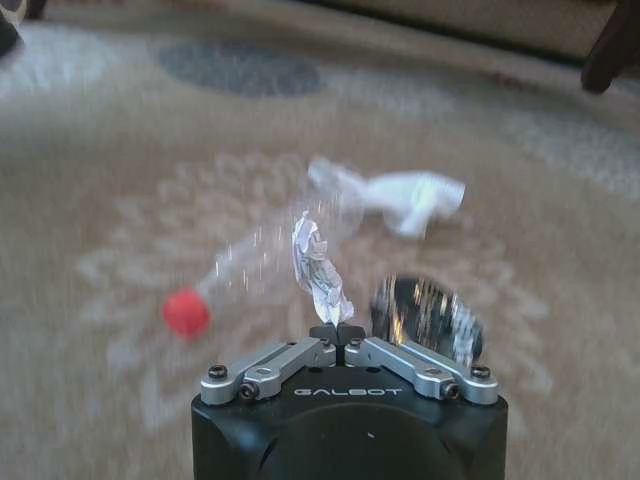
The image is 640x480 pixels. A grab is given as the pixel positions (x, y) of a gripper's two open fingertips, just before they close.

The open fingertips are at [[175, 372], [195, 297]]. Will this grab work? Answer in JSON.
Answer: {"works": true}

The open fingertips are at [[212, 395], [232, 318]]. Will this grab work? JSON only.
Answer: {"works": false, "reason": "slips"}

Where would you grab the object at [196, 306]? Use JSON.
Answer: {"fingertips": [[140, 317], [239, 326]]}

